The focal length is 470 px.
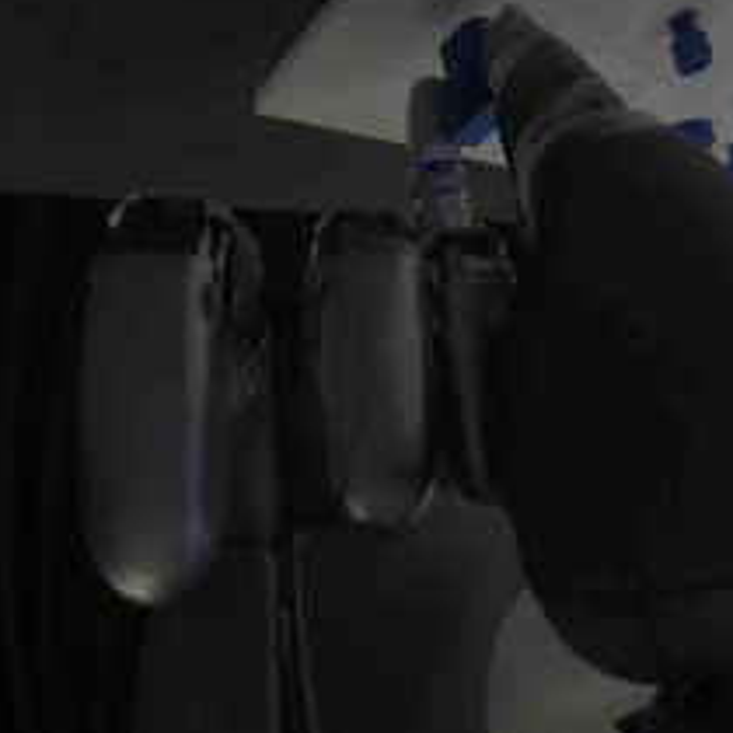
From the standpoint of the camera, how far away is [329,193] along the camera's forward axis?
28.0 cm

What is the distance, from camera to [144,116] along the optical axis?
17.9 cm

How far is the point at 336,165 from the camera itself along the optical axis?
246 millimetres

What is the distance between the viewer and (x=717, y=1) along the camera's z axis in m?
0.093

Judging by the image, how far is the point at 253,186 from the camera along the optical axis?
0.258 m

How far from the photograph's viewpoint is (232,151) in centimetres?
21.6

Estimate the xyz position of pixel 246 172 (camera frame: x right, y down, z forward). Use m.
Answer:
(-0.066, -0.077, 0.241)

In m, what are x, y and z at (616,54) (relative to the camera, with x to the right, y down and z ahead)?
(0.095, -0.097, 0.146)

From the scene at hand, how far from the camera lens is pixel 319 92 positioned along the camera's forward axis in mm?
165

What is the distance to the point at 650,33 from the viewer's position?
111mm

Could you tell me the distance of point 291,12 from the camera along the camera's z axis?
0.131m

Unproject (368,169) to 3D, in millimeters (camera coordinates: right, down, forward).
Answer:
(-1, -86, 253)
